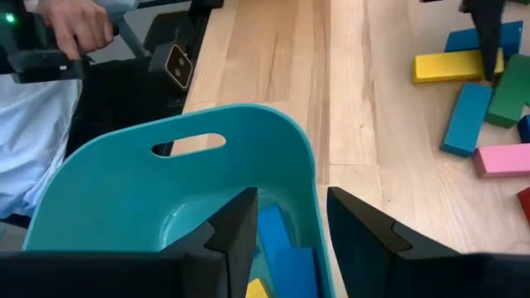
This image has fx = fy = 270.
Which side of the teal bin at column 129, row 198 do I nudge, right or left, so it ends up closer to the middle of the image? left
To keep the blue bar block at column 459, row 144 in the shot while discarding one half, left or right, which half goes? left
